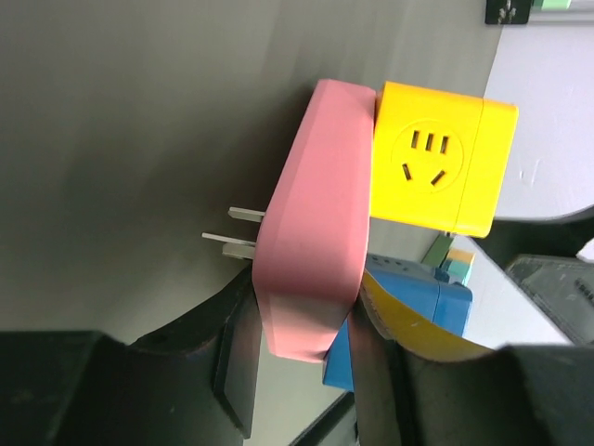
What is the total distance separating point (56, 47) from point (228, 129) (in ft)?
0.23

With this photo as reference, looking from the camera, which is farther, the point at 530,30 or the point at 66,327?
the point at 530,30

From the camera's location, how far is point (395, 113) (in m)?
0.15

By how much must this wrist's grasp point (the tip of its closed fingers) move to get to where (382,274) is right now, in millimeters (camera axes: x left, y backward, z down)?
(-35, -13, 4)

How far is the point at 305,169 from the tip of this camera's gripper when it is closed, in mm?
48

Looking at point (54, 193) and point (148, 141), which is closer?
point (54, 193)

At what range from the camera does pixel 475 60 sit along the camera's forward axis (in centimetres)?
60.7

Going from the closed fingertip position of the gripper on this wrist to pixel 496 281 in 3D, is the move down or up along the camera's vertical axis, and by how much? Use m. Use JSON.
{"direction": "down", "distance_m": 0.104}

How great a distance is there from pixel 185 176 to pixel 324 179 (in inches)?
2.28

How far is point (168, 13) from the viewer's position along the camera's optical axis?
11.7 centimetres

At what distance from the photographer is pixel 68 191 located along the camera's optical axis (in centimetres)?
10.5

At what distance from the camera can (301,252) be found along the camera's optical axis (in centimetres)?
10.0

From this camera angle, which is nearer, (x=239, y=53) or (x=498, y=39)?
(x=239, y=53)

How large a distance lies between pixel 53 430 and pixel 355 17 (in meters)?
0.25

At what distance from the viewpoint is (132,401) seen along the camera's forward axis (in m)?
0.04

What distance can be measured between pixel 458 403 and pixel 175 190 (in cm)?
12.2

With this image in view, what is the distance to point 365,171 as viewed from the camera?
0.12 m

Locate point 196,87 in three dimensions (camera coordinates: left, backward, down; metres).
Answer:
(0.039, -0.134, -0.050)

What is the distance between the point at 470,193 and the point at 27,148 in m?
0.15

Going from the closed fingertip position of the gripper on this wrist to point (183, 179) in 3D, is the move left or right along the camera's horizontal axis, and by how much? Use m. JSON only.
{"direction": "left", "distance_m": 0.047}

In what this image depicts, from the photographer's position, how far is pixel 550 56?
2.416ft

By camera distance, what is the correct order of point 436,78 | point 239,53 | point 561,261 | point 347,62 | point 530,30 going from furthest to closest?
point 530,30, point 436,78, point 347,62, point 561,261, point 239,53

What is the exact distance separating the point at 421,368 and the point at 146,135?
0.11 meters

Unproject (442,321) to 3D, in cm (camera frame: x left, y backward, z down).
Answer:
(-6.3, -16.1, 4.3)

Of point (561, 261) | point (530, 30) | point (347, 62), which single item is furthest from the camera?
point (530, 30)

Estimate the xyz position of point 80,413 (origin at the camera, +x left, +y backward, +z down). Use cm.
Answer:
(2.2, -3.6, 1.9)

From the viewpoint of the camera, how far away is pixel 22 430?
30 millimetres
